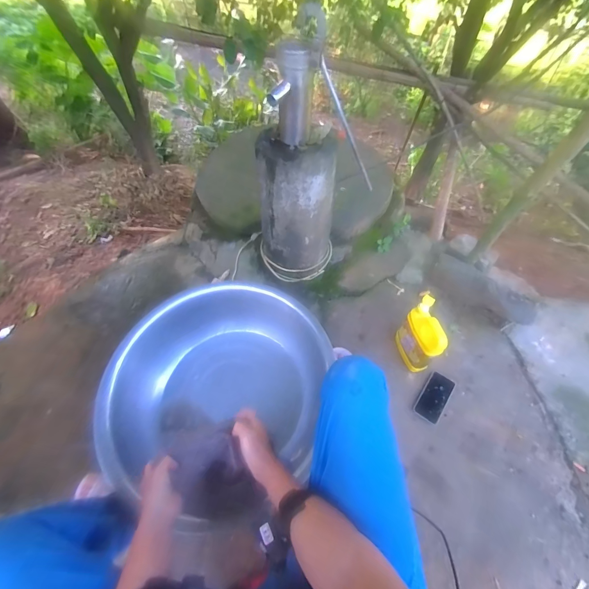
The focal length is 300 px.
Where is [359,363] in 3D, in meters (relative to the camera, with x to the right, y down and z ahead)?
(0.108, 0.116, 0.507)

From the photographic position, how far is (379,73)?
2086mm

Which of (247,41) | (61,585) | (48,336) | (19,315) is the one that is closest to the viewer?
(61,585)

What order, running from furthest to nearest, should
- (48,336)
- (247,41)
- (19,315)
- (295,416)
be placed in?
(19,315)
(247,41)
(48,336)
(295,416)

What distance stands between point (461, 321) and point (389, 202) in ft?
1.822

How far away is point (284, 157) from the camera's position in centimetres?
79.7

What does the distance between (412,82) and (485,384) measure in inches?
80.89

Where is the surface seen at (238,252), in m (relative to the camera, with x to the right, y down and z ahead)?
(-0.225, -0.168, 1.225)

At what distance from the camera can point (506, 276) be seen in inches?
51.85

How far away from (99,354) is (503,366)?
4.520 feet

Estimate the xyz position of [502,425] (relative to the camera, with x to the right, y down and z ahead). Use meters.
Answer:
(0.615, 0.389, 0.899)

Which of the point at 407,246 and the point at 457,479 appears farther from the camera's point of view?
the point at 407,246

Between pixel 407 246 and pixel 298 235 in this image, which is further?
pixel 407 246

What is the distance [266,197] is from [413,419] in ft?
2.621

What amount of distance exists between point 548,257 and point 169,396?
1931 mm

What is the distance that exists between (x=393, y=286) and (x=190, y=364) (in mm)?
784

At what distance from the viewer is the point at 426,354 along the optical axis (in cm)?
86.7

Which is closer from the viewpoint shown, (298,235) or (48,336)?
(298,235)

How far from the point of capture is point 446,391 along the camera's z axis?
945 mm

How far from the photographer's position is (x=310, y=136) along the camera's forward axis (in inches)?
32.90

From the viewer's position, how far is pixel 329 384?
51.4cm

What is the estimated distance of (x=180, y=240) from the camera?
134.6cm

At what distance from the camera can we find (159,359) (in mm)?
926
